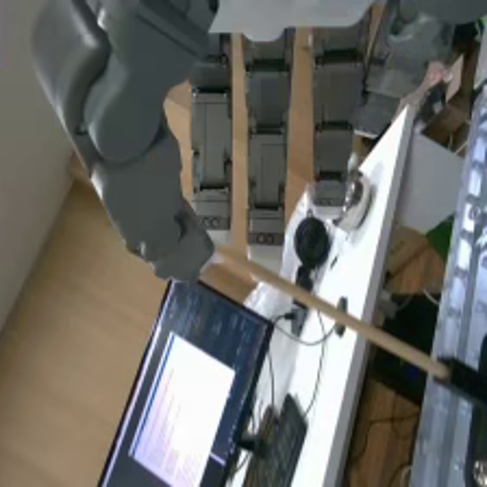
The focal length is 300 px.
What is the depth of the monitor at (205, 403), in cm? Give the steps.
Physical size ≈ 32.7 cm
Edges: (135, 379), (246, 417)
Size in pixels = √((246 − 135)² + (417 − 379)²) = 117 px
Depth = focal length × physical size ÷ size in pixels = 300 × 32.7 ÷ 117 = 83.8 cm
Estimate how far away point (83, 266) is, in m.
2.45
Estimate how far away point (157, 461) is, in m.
0.81
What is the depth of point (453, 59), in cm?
180.0
